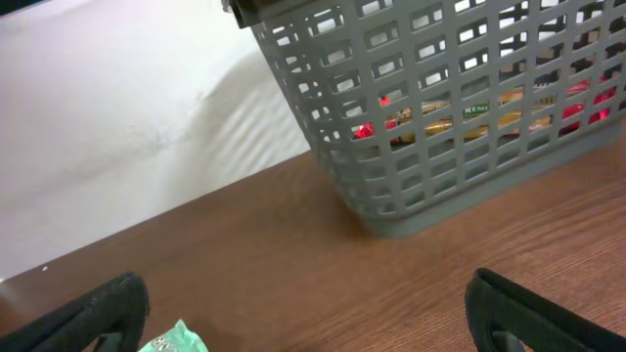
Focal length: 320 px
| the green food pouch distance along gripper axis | 13.9 centimeters |
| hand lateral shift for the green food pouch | Left 13.1 centimeters |
